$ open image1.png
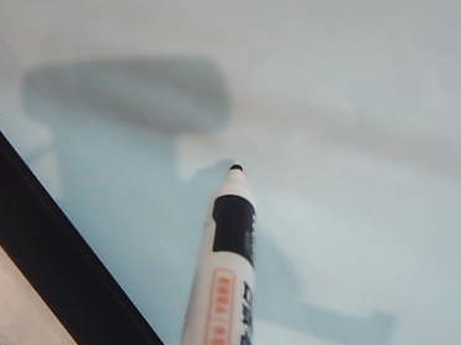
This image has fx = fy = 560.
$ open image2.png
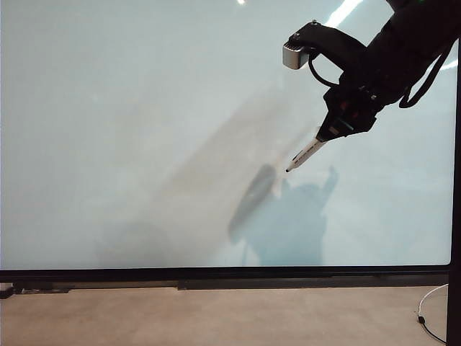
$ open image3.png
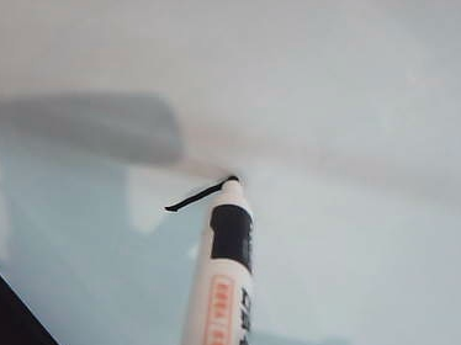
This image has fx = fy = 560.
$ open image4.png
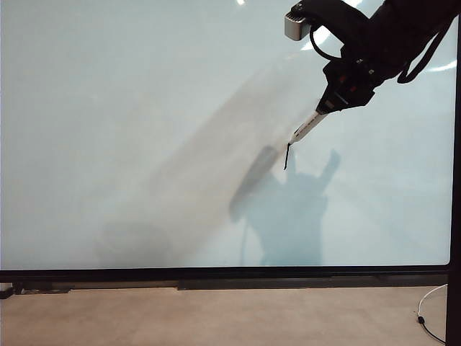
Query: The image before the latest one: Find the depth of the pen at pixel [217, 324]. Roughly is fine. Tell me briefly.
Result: Estimated at 0.12m.
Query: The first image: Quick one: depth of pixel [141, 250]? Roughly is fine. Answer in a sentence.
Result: I'd estimate 0.28m.
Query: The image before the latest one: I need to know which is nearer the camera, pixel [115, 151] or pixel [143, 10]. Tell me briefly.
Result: Pixel [143, 10], I think.
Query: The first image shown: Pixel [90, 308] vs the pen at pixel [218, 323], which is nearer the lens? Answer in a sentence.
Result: I'd say the pen at pixel [218, 323].
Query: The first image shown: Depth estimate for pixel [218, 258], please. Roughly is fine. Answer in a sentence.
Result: Its depth is about 0.14m.
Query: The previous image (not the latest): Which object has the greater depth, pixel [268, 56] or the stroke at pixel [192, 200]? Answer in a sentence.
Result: That's the stroke at pixel [192, 200].
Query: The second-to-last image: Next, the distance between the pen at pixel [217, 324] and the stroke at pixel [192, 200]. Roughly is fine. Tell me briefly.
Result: About 0.10m.
